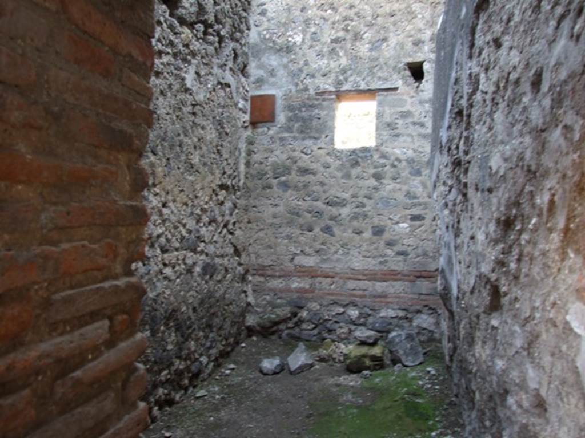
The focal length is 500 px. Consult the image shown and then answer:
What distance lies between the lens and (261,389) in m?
4.09

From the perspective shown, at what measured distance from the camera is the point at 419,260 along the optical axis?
492 centimetres

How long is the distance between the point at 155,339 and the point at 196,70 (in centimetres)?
214

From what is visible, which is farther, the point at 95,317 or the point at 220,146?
the point at 220,146

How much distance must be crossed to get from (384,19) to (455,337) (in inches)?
132

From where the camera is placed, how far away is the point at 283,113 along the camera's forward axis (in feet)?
17.5

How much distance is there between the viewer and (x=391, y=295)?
498 cm

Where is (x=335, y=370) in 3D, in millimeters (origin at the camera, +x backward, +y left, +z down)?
(-4449, -380, 1341)

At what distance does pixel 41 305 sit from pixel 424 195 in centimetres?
429

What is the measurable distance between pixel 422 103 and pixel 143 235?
13.4 ft

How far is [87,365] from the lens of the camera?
1.23m

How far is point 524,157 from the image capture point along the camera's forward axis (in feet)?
5.42

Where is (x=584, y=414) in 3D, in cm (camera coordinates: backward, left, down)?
(-114, -66, 44)

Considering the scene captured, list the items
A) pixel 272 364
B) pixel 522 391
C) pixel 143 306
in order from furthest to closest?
1. pixel 272 364
2. pixel 143 306
3. pixel 522 391

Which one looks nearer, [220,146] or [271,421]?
[271,421]

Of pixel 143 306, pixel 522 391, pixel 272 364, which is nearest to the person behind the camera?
pixel 522 391

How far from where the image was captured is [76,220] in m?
1.21

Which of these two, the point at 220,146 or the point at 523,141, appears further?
the point at 220,146

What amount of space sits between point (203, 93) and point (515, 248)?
3.13m

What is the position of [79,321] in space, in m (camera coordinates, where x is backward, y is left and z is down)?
(-1.22, 0.51, 0.25)

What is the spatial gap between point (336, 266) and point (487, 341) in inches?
119

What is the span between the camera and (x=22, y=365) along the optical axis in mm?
1028

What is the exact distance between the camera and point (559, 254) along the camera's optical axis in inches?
52.4
